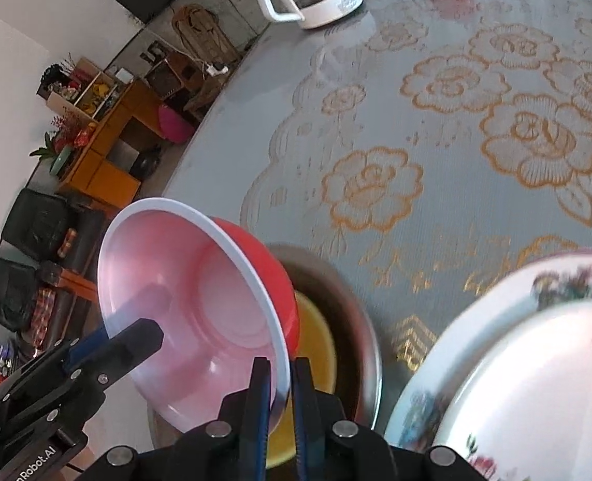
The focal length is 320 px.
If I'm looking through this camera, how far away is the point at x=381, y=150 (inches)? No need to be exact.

The depth is 11in.

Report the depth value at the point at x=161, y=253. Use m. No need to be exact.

0.15m, roughly.

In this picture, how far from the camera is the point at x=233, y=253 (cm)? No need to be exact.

It's about 10cm away.

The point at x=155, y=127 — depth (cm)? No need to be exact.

265cm, roughly.

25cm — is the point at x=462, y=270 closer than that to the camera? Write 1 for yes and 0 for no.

1

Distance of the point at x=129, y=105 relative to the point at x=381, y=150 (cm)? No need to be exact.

The distance is about 290cm.

